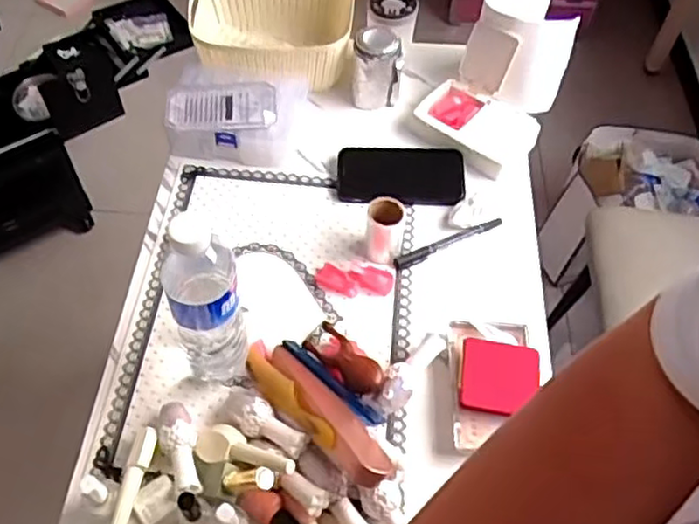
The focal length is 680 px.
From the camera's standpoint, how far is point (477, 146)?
2.715 ft

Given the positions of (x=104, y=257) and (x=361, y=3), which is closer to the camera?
(x=104, y=257)

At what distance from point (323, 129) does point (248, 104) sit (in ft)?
0.348

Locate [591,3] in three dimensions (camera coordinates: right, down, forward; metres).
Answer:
(0.706, -0.760, 2.026)

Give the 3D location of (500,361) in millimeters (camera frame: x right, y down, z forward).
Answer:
(144, 96, 675)

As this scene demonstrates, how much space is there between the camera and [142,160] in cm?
157.4

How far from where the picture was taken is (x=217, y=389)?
0.673 meters

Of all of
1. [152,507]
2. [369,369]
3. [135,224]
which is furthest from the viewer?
[135,224]

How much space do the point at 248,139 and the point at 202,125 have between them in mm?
56

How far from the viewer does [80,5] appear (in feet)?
6.690

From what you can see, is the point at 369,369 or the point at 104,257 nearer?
the point at 369,369

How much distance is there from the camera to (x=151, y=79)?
1453 mm

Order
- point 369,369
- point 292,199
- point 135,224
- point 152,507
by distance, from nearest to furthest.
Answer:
point 152,507, point 369,369, point 292,199, point 135,224

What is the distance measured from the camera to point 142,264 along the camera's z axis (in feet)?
2.457

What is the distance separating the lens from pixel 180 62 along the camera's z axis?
1.451 m

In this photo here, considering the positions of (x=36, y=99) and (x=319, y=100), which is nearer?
(x=319, y=100)

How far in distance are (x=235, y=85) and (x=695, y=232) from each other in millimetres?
884

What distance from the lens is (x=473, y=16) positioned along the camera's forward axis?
2116mm

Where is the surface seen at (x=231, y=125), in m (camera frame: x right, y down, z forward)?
(-0.139, -0.161, 0.793)

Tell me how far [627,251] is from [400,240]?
28.29 inches

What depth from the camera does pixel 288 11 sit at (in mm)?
951

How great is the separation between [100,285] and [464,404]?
1.300 metres

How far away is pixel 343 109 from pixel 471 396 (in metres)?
0.424
